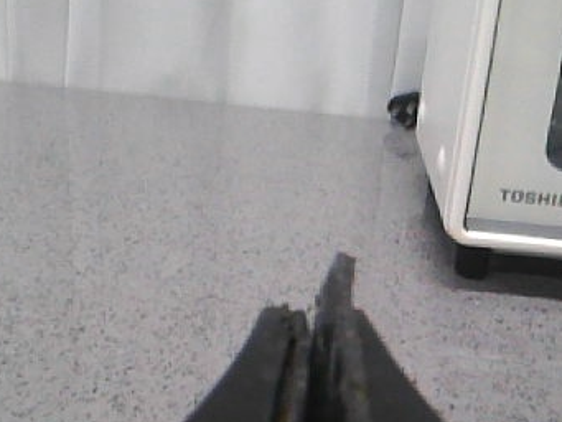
**Question:** How far does the camera sit from the point at column 541, row 27?
**Answer:** 14.4 inches.

**Question:** How far does the camera sit from the point at column 345, row 23?
**Answer:** 29.8 inches.

**Question:** How far does the camera sit from the point at column 528, row 333?
**Answer:** 14.6 inches.

**Question:** How far does the camera sit from the point at column 315, row 76?
**Answer:** 30.5 inches.

**Question:** How far does the camera sit from the point at column 163, row 271?
**Answer:** 16.1 inches.

